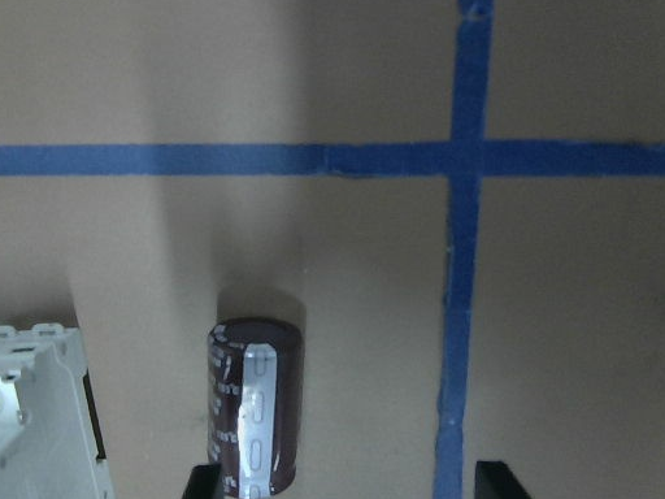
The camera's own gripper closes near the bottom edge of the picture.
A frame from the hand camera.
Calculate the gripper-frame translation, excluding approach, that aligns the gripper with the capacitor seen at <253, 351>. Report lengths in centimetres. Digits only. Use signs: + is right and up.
(-2.6, +3.4)
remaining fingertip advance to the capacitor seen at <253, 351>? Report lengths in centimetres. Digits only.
1.9
